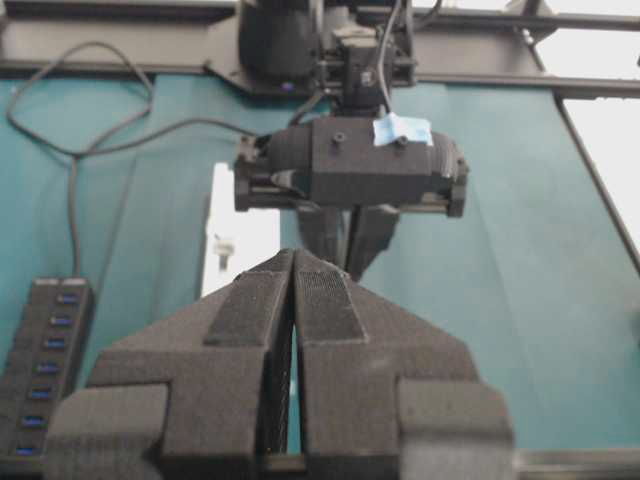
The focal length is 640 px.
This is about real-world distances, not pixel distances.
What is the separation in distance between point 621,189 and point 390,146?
0.414m

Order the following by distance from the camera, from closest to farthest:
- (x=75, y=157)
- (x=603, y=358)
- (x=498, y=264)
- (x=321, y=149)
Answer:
(x=321, y=149)
(x=603, y=358)
(x=498, y=264)
(x=75, y=157)

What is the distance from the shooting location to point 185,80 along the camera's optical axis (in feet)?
2.428

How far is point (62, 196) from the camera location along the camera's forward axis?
0.601 m

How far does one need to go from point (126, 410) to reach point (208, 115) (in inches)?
25.45

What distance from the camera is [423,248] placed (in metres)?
0.571

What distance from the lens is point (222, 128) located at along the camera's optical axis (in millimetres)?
681

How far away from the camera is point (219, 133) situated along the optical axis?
0.674 meters

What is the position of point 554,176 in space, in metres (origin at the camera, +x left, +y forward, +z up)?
(-0.254, 0.657, 0.063)

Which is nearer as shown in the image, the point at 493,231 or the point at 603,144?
the point at 493,231

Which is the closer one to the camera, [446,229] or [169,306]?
[169,306]

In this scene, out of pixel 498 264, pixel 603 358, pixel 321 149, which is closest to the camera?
pixel 321 149

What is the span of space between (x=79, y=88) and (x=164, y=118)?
121 millimetres

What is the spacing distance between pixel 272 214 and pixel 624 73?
0.548m

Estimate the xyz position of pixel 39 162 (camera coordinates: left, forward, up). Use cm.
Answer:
(26.8, 63.4, 7.5)

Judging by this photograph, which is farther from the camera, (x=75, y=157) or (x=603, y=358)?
(x=75, y=157)

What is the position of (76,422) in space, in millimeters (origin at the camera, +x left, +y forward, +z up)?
(26, 71, -21)

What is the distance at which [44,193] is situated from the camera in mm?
603

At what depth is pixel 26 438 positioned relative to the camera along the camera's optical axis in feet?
1.352

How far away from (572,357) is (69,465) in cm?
49.5

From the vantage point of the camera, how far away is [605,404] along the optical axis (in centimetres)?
47.1

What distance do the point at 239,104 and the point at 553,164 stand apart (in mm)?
345

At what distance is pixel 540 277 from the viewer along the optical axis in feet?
1.827
